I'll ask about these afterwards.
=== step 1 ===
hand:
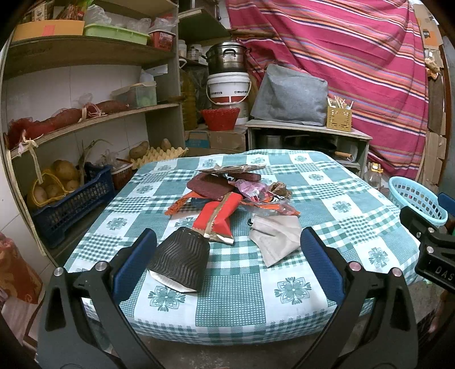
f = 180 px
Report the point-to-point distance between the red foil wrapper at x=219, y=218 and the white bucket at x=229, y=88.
1001 millimetres.
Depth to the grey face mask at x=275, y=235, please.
247 millimetres.
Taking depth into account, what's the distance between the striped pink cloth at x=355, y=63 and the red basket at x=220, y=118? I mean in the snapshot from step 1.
1137 millimetres.
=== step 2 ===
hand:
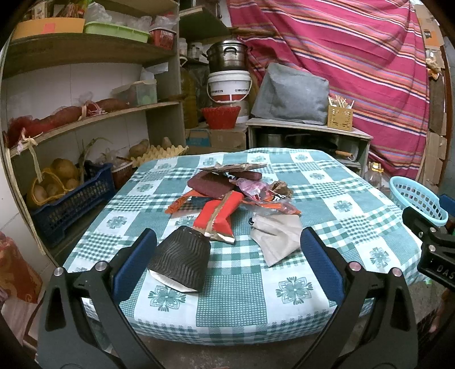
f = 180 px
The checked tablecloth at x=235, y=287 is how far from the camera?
189 millimetres.
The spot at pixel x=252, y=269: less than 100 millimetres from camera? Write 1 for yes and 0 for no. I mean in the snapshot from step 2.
0
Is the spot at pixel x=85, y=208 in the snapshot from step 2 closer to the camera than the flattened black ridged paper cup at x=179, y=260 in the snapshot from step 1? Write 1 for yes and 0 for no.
0
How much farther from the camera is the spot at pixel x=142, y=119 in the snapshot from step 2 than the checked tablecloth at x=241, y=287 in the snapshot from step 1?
738 millimetres.
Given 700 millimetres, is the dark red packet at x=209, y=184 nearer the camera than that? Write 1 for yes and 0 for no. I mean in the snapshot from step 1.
1
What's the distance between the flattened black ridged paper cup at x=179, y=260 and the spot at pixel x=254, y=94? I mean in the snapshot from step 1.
1212 millimetres.
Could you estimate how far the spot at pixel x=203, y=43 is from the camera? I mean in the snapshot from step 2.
1088 millimetres.
